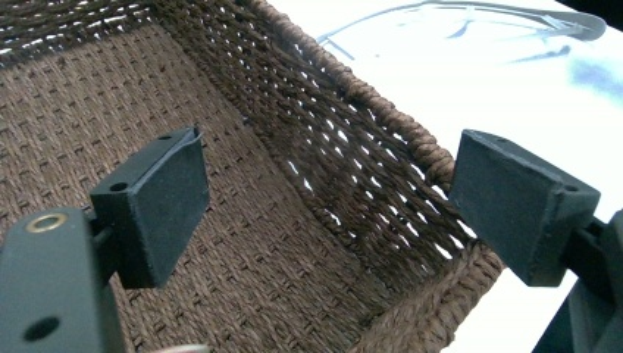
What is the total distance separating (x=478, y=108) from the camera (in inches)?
13.08

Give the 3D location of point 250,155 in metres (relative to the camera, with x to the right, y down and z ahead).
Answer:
(-0.048, -0.017, 0.257)

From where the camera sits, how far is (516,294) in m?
0.218

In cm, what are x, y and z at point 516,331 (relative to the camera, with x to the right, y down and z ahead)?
(13.3, 10.0, 20.3)

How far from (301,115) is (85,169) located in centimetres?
16.6

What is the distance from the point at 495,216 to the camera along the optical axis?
3.21 inches

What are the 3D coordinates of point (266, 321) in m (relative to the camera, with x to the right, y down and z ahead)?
(-0.026, 0.086, 0.188)

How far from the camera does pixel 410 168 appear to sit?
0.453 feet

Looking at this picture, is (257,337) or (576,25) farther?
(576,25)

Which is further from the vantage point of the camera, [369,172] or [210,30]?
[210,30]

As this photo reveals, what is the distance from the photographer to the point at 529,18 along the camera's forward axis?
1.498 ft

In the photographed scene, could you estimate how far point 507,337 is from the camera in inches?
7.88

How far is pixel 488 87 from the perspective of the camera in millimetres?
357

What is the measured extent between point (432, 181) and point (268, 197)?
5.32 inches

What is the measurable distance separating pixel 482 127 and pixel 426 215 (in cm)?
21.9

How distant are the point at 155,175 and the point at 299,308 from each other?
0.149 metres

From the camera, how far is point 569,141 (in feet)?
1.054

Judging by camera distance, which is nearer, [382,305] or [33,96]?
[382,305]

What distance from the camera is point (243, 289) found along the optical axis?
198 millimetres

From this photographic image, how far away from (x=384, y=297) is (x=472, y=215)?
0.433ft

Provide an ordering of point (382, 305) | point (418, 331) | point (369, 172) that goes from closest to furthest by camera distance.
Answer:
point (418, 331) → point (369, 172) → point (382, 305)

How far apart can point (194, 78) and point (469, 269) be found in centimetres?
28.0

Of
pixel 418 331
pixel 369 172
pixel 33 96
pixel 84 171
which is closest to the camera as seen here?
pixel 418 331
